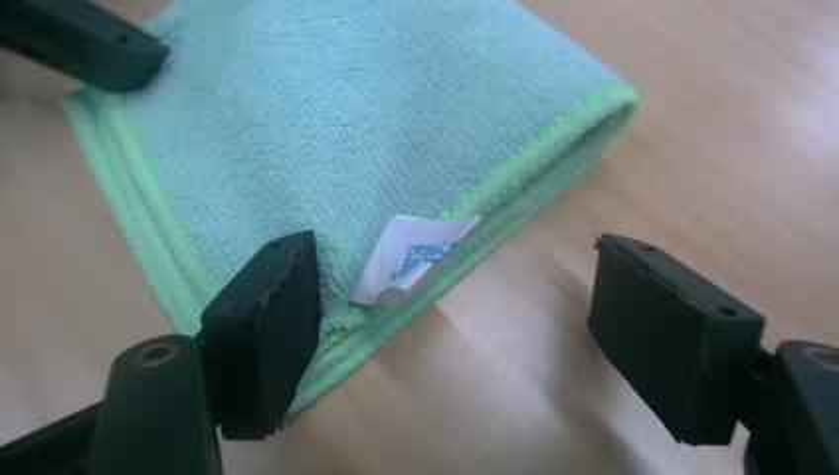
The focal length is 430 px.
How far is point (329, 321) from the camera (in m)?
0.10
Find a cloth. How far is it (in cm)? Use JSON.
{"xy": [333, 113], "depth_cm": 10.9}
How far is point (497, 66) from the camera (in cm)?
10.0
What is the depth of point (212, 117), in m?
0.13
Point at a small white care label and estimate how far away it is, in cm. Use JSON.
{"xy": [418, 240], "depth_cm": 9.0}
